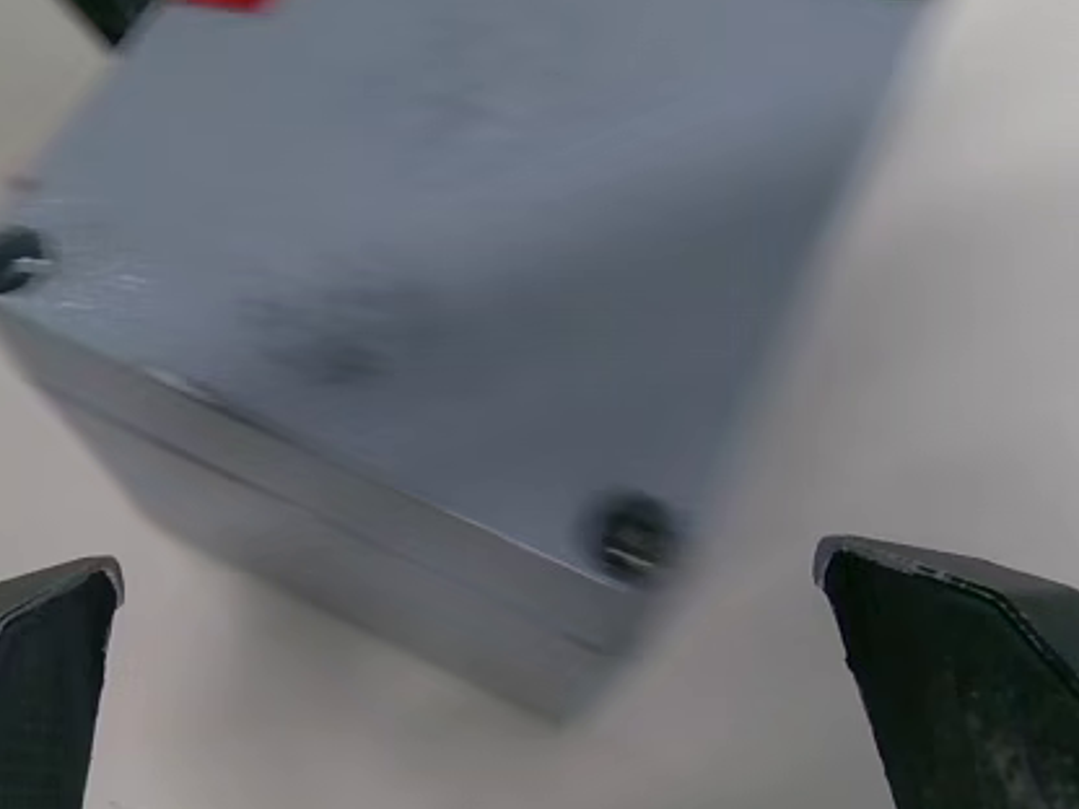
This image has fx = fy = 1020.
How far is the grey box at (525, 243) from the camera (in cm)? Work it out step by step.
Real span ≈ 7.2 cm
Edges: (112, 64), (767, 348)
Apparent span = √((767 − 112)² + (348 − 64)²) = 714 px
Depth = focal length × real span ÷ apparent span = 1020 × 7.2 ÷ 714 = 10.3 cm
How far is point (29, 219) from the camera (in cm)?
9.8
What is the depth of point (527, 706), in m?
0.13
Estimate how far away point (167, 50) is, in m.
0.10
